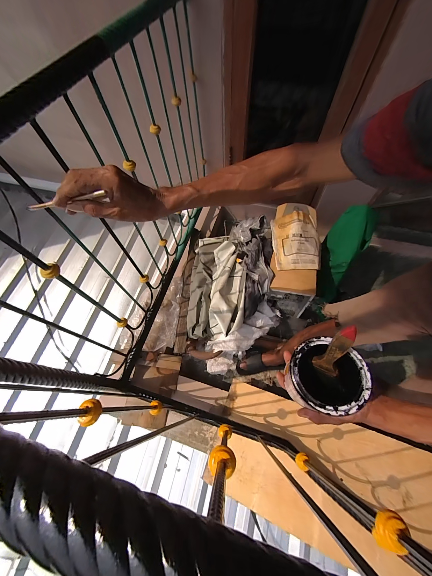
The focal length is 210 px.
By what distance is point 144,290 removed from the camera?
116.3 cm

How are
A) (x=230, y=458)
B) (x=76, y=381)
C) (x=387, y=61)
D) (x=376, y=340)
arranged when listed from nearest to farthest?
(x=230, y=458) < (x=376, y=340) < (x=76, y=381) < (x=387, y=61)

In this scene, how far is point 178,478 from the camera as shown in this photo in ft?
3.58

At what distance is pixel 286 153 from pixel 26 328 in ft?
6.65

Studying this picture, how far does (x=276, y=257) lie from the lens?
2.911 ft

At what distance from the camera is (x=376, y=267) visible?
1.43 m

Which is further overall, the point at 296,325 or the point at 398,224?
the point at 398,224

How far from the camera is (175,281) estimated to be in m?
1.21

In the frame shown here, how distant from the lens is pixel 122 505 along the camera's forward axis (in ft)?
0.38

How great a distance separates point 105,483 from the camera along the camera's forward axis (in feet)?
0.41

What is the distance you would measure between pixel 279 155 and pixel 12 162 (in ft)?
8.58

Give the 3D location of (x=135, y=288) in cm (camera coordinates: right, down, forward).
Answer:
(-61.8, 0.1, 162.1)

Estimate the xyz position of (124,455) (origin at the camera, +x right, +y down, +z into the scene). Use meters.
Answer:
(-0.481, 0.883, 1.109)

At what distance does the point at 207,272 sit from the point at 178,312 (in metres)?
0.26

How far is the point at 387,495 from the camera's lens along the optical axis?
760mm

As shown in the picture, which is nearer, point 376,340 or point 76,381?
point 376,340

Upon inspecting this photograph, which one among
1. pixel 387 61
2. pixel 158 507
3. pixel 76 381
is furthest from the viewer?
pixel 387 61

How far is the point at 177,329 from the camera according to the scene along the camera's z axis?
107.2 cm

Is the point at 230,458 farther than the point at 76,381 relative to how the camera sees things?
No

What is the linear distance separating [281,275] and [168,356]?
64.5 centimetres

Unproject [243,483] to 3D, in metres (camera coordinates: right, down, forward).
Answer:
(0.102, 0.738, 0.796)

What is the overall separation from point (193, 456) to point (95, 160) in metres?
2.13

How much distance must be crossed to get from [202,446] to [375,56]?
1579 millimetres
